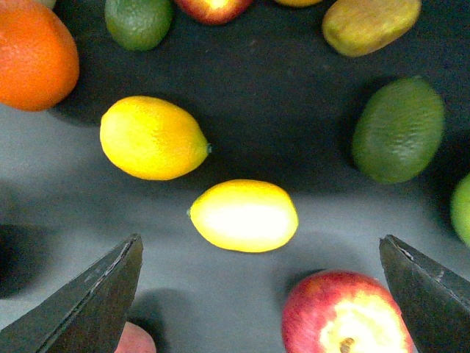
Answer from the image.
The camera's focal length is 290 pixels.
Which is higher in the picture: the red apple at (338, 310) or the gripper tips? The gripper tips.
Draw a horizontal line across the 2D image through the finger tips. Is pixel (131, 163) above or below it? Above.
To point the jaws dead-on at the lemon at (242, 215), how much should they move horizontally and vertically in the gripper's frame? 0.3cm left, 6.0cm down.
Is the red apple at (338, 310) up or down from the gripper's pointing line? Down.
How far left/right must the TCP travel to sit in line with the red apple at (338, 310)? 5.5cm right.
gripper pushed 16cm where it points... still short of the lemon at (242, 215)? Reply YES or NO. NO.
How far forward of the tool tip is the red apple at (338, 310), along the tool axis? 3.8cm.
